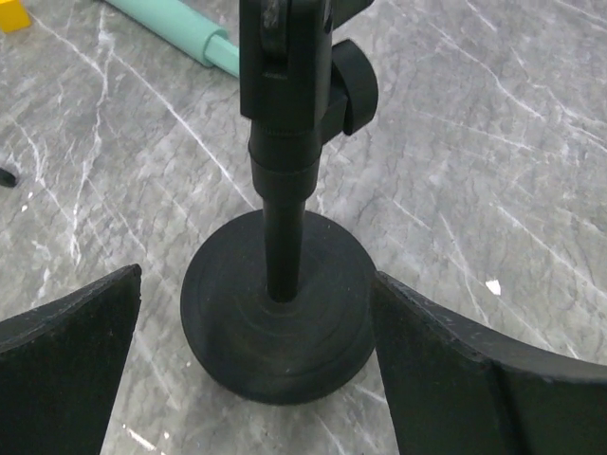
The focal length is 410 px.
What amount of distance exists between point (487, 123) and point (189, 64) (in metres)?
0.239

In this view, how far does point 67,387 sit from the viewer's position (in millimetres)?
92

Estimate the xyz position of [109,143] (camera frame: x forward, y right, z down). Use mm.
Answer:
(290, -142, -62)

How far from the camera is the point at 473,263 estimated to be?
26.1 centimetres

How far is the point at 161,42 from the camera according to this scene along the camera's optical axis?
13.56 inches

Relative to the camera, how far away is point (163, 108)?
0.308 meters

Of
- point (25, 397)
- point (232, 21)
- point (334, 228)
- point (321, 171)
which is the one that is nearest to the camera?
point (25, 397)

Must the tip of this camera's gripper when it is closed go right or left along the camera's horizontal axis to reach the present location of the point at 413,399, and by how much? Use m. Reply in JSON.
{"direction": "right", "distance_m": 0.046}

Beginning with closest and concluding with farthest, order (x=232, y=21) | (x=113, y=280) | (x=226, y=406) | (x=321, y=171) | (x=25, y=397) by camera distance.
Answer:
(x=25, y=397), (x=113, y=280), (x=226, y=406), (x=321, y=171), (x=232, y=21)

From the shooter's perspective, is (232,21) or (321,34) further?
(232,21)

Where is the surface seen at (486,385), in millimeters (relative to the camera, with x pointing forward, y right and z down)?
(71, 31, 27)

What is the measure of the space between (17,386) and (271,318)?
0.150 metres

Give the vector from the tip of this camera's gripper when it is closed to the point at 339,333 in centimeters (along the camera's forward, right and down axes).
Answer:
(7.3, 3.7, 3.8)

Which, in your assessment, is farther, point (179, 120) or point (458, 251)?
point (179, 120)

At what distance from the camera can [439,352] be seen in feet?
0.294

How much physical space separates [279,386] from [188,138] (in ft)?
0.608

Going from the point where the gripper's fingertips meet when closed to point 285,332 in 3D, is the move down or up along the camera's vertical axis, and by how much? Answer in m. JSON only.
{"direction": "down", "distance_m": 0.037}

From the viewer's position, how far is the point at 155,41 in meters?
0.345

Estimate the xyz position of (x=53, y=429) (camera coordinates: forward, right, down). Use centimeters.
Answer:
(8.6, -5.6, 4.5)

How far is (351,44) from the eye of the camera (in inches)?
4.88

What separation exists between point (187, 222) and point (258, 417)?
4.97 inches

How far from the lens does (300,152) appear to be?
116 mm

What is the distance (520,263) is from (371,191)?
102 millimetres

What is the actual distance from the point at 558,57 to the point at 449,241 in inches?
8.39

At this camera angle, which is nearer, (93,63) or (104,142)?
(104,142)

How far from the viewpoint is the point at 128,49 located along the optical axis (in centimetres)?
33.8

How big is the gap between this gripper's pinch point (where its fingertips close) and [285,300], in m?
0.073
